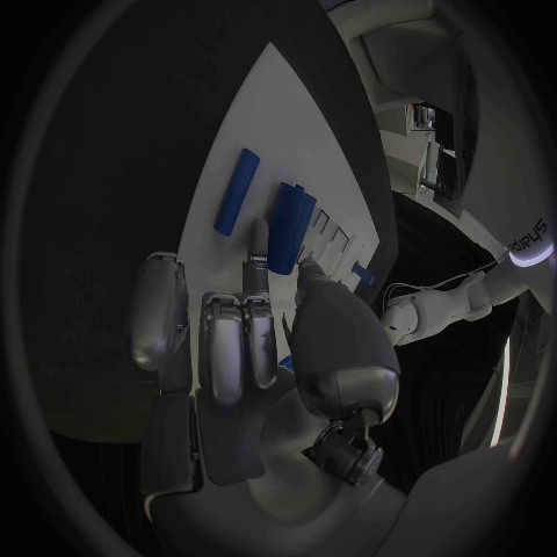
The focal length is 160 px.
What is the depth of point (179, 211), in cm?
9.4
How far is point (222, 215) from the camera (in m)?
0.102
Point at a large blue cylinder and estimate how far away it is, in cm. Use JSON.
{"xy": [293, 209], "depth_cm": 11.5}
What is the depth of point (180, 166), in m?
0.082
